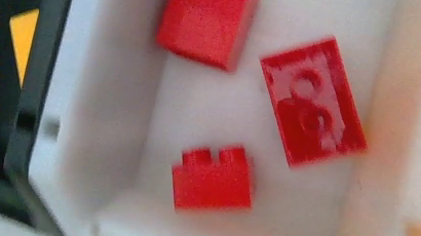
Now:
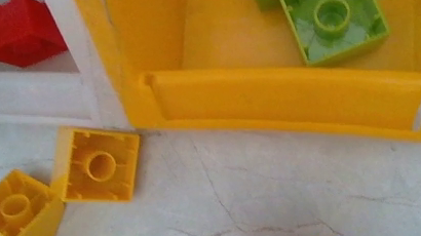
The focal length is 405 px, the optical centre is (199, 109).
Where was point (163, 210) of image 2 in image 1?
out of view
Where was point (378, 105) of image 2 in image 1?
out of view
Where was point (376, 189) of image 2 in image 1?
out of view
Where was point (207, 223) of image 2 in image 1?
out of view
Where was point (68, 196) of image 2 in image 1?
out of view
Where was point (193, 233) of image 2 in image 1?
out of view
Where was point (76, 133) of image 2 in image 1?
out of view
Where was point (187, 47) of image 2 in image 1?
out of view
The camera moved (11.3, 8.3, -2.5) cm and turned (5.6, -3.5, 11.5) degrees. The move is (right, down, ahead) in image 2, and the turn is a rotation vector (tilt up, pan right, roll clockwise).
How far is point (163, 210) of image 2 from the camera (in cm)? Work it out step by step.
Same point in image 1: out of view, so can't triangulate
Depth ~ 19.0 cm
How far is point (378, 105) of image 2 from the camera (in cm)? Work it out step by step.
Same point in image 1: out of view, so can't triangulate
Depth ~ 13.0 cm
